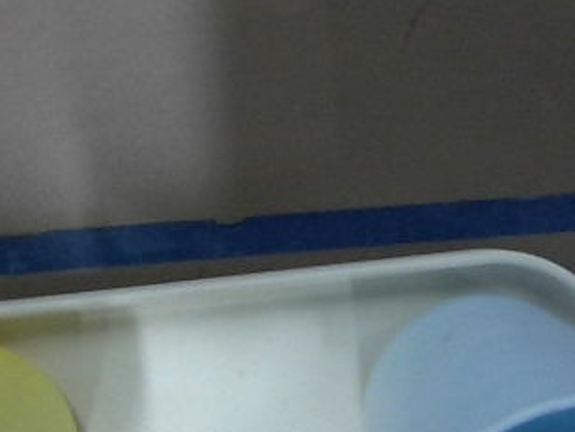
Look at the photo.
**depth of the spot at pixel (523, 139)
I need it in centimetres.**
Its depth is about 21.4 centimetres.

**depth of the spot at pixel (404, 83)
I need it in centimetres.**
Its depth is about 20.9 centimetres.

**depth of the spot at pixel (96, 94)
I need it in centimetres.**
Its depth is about 20.6 centimetres.

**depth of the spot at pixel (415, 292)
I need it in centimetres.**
Its depth is about 21.7 centimetres.

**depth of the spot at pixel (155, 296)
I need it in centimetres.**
Its depth is about 21.4 centimetres.

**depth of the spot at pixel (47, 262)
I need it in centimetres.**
Its depth is about 21.4 centimetres.

